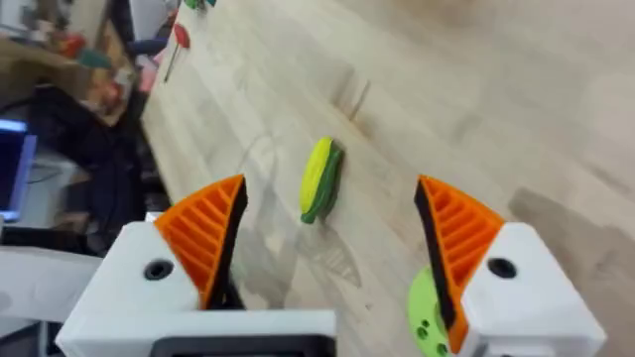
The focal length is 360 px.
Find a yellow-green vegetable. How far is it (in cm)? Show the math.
Position in the image: (319, 178)
Opposite edges: (311, 223), (330, 137)
Apparent size = sqrt((330 - 311)**2 + (223 - 137)**2) = 88 px
Physical size ~ 9.3 cm
Depth = focal length * physical size / apparent size = 360 * 9.3 / 88 = 38.0 cm
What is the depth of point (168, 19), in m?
1.017
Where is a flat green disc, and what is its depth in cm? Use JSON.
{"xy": [427, 317], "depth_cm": 28.2}
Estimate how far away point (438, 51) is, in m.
0.309
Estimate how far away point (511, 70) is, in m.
0.265
